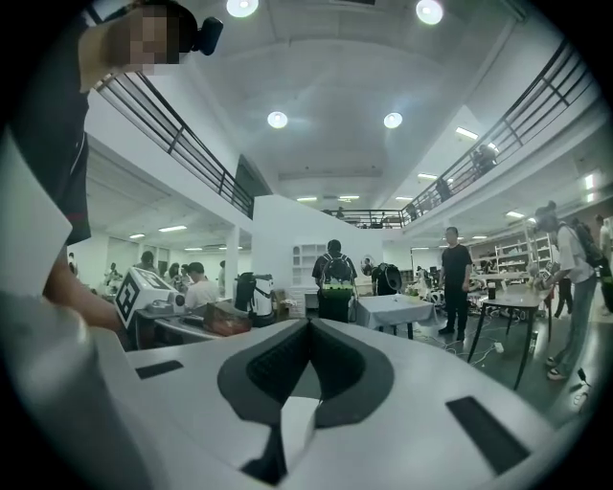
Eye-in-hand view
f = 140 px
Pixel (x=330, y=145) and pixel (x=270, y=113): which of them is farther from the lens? pixel (x=330, y=145)
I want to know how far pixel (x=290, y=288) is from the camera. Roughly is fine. 3.9 metres
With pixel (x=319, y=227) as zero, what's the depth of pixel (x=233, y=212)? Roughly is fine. -0.8 metres
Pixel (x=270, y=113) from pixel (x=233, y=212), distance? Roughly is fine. 3.4 metres
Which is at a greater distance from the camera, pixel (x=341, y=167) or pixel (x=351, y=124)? pixel (x=341, y=167)
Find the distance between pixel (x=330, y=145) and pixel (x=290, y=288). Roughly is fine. 5.6 metres
